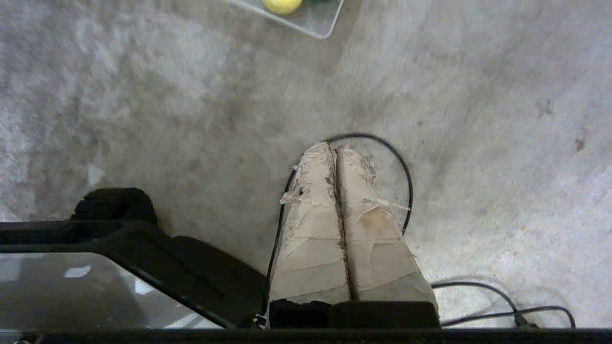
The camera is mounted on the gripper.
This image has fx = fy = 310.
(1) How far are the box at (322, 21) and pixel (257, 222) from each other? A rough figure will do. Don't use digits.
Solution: Thirty-four centimetres
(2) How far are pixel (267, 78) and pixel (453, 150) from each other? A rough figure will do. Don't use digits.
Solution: Thirty-one centimetres
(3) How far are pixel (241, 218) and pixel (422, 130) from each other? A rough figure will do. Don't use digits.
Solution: Thirty-three centimetres
